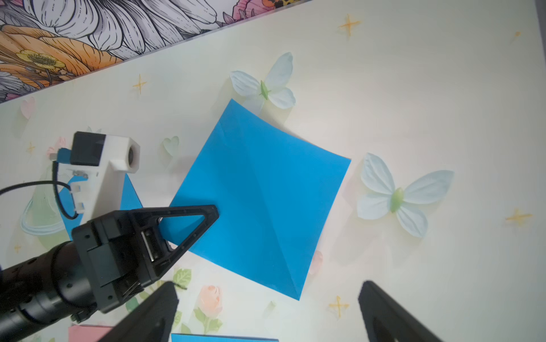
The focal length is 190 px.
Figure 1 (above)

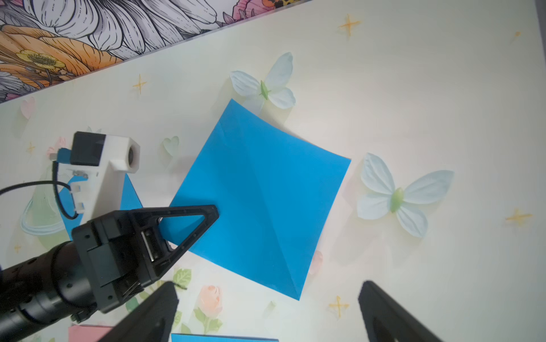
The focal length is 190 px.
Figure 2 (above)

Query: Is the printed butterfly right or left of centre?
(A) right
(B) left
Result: (A) right
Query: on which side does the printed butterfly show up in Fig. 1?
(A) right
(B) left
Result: (A) right
